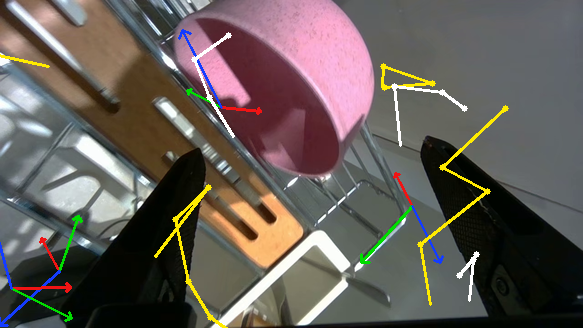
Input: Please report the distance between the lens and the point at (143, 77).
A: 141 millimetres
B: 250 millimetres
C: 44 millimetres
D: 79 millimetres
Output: A: 141 millimetres
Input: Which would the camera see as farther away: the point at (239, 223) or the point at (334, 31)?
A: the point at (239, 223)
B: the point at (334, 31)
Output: A: the point at (239, 223)
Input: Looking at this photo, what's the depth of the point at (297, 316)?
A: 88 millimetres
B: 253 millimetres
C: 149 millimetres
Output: B: 253 millimetres
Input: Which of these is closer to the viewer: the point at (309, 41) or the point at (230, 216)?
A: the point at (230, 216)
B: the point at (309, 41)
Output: B: the point at (309, 41)
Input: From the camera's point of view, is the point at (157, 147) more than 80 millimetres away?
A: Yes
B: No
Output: A: Yes
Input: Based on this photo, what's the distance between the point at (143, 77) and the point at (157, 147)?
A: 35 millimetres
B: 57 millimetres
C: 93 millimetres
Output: A: 35 millimetres
